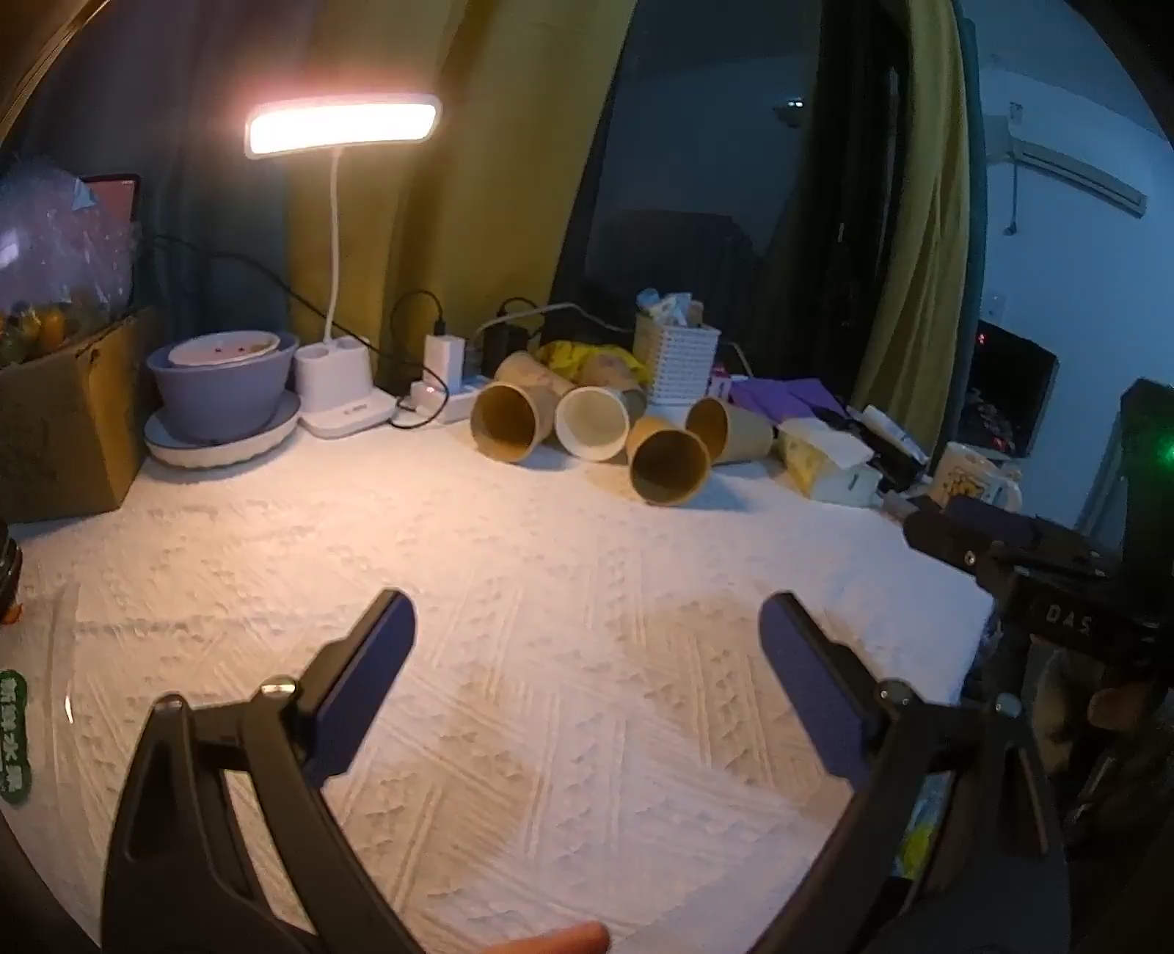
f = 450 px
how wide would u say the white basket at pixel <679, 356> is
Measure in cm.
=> 11.3 centimetres
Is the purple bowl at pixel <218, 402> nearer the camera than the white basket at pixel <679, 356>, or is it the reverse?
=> the purple bowl
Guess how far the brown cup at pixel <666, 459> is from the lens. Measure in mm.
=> 414 millimetres
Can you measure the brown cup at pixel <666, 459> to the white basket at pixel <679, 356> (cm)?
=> 25.3 centimetres
